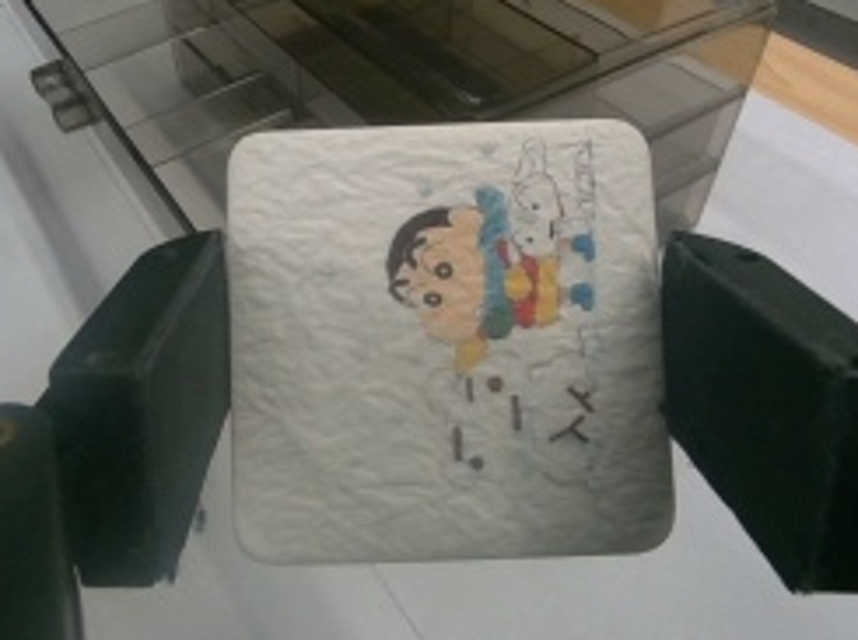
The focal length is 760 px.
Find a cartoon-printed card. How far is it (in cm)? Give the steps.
Position in the image: (453, 428)
Edges: (438, 129), (455, 558)
Size in the image = sqrt((455 - 438)^2 + (558 - 129)^2) = 429 px
Real size ≈ 5.2 cm
Distance = focal length * real size / size in the image = 760 * 5.2 / 429 = 9.2 cm
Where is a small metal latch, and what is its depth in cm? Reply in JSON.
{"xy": [71, 110], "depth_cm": 23.9}
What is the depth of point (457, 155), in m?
0.096
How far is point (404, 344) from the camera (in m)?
0.094
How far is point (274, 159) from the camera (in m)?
0.097
